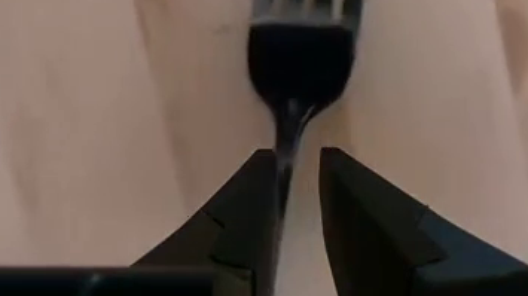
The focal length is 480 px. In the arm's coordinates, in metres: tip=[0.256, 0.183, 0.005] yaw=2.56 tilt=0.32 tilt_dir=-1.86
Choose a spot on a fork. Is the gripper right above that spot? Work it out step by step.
Fork: pixel (301, 40)
Where the gripper would land: (303, 158)
Offset right in the image ≈ 0.000 m
Offset up in the image ≈ 0.027 m
Image right, in the arm's axes = (cos(yaw), sin(yaw)) = (cos(2.56), sin(2.56)) = (-0.836, 0.549)
Image up, in the arm's axes = (-sin(yaw), cos(yaw)) = (-0.549, -0.836)
Move = offset right · image right + offset up · image up = 0.000 · (-0.836, 0.549) + 0.027 · (-0.549, -0.836) = (-0.015, -0.023) m
Target = tip + move = (0.256, 0.183) + (-0.015, -0.023) = (0.241, 0.160) m
Length of the move = √((-0.015)² + (-0.023)²) = 0.027 m
Lined up (within 0.02 m)? 0.027 ≥ 0.02, so no
